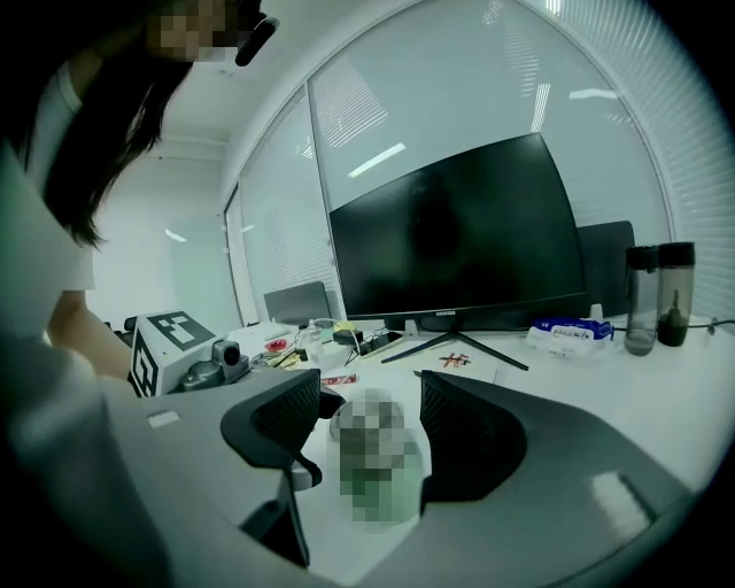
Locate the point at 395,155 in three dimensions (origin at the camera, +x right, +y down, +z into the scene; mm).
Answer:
(98, -470, 526)

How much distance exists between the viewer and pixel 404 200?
39.1cm

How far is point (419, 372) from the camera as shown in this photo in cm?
32.5

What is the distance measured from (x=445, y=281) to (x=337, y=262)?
0.331m

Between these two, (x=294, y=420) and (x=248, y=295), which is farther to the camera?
(x=248, y=295)

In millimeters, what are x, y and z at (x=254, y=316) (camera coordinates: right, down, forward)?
(-1179, 302, 1598)

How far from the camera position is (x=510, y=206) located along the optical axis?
268 millimetres

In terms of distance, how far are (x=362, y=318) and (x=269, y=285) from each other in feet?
3.398

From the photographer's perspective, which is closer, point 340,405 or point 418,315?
point 340,405

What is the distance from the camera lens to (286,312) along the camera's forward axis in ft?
3.476

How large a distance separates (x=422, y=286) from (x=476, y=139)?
48.1cm

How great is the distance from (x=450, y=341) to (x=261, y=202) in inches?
59.75

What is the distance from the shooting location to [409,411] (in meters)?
0.244

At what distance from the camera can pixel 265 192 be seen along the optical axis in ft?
3.586

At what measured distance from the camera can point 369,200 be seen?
446 millimetres

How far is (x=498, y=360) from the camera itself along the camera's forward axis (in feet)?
0.973

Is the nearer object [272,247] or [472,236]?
[472,236]

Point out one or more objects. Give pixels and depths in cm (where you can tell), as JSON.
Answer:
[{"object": "large dark monitor", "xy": [461, 236], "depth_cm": 33.4}, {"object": "bottle", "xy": [373, 454]}]
